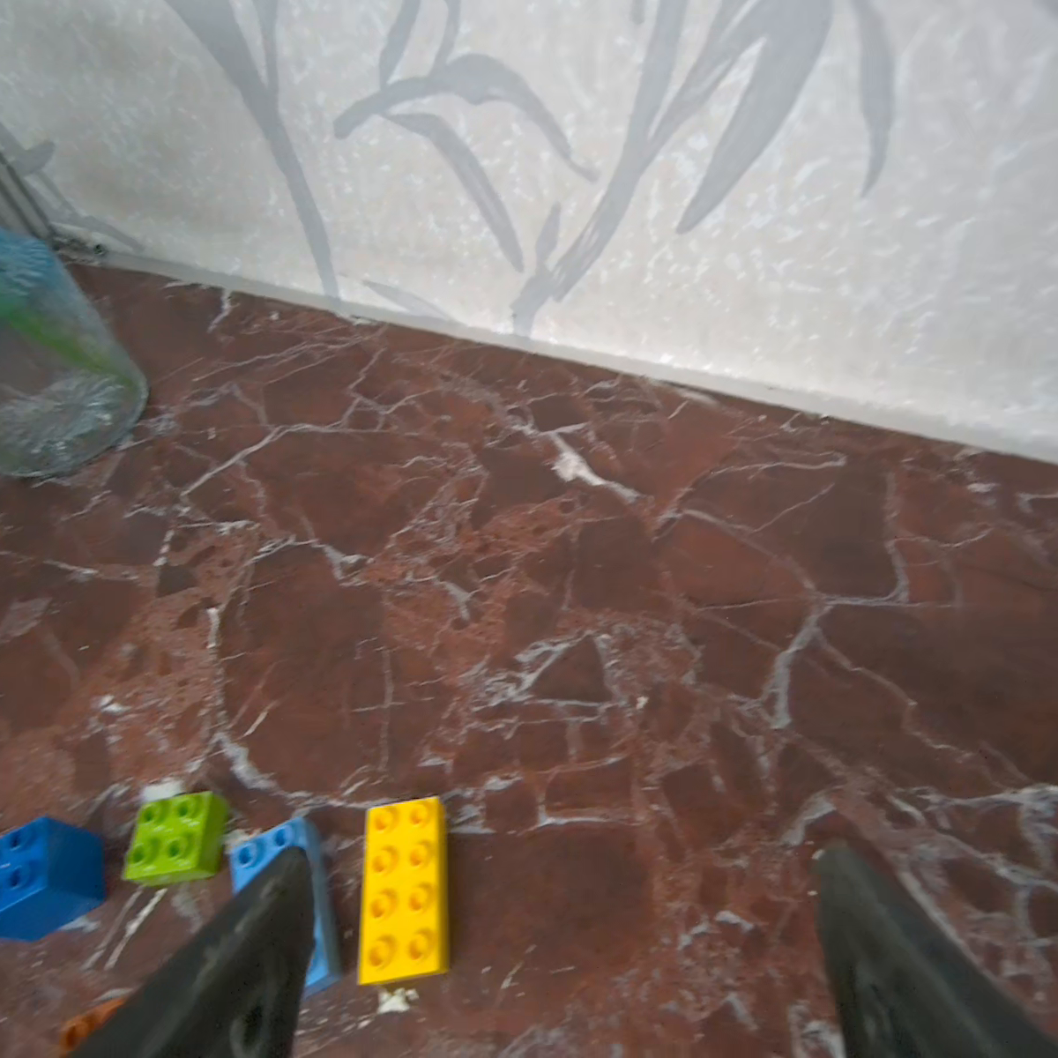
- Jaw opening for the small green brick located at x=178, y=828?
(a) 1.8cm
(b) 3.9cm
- b
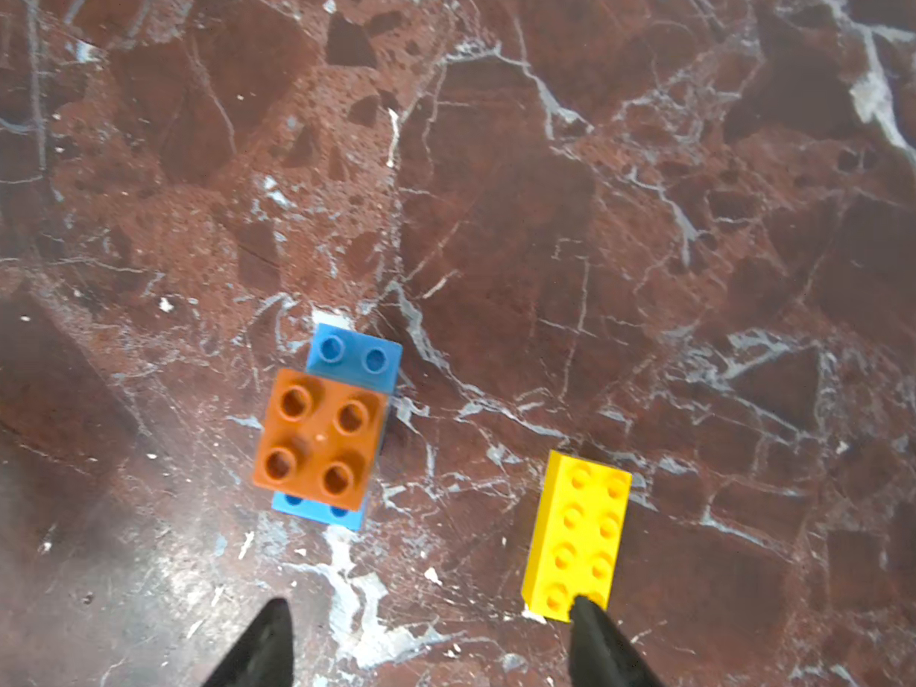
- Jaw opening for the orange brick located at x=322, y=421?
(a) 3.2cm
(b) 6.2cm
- a
